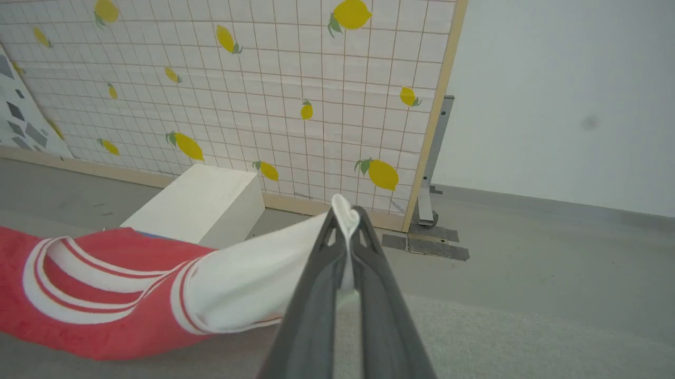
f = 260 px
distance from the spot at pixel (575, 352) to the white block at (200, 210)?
71.4 cm
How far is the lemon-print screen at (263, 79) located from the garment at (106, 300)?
53.6 cm
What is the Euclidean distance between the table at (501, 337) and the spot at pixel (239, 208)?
64.8 cm
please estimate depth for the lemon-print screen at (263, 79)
60.8 cm
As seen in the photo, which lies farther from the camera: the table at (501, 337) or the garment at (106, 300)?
the table
